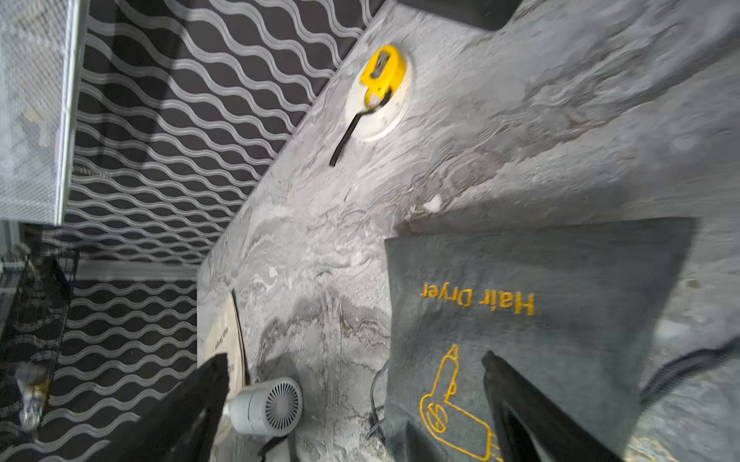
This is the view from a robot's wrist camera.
Euclidean distance to the grey bag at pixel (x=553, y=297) from fingertips (mm): 132
